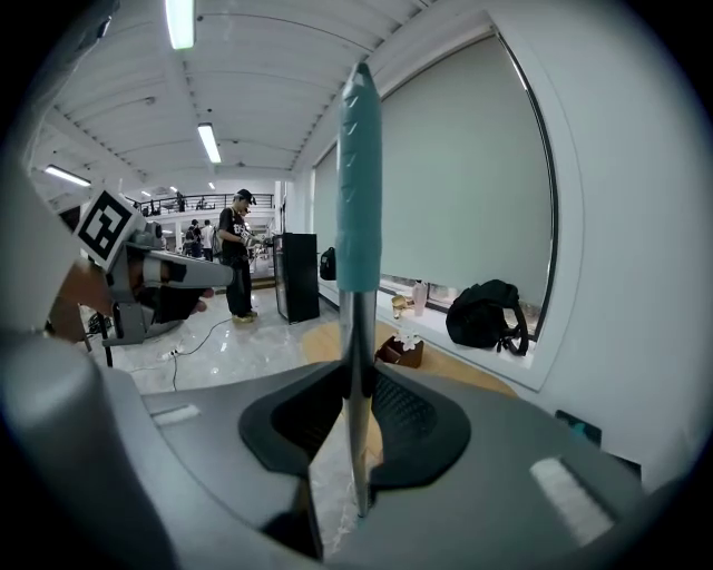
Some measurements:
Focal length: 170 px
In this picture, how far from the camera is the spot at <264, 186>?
About 5.41 meters.
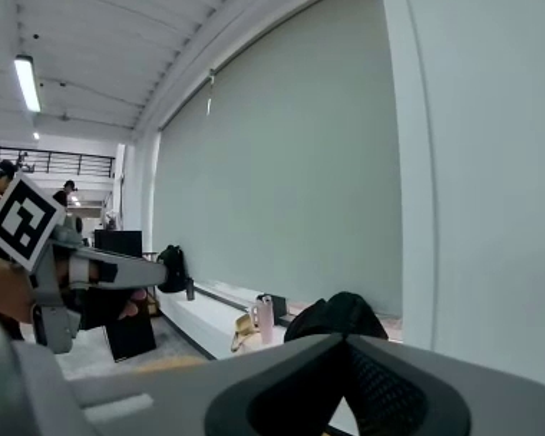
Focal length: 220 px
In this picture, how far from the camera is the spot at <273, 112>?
About 1.31 meters.
